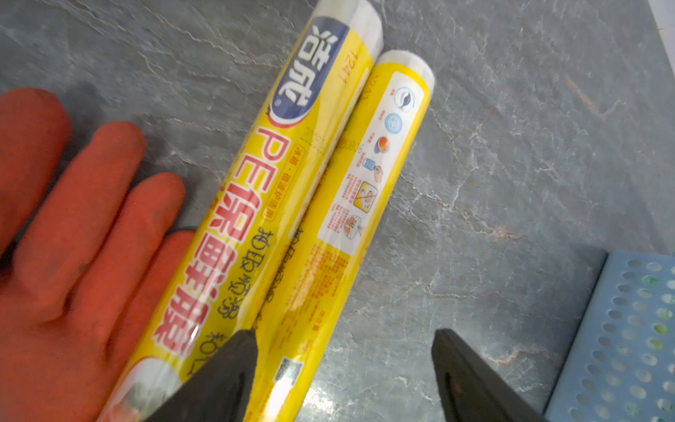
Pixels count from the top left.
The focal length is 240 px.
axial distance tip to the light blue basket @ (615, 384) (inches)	2.5
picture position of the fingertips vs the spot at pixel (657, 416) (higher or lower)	higher
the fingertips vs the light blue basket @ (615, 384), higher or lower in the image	higher
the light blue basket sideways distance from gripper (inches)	10.1 right
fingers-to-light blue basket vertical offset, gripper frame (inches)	5.8 down
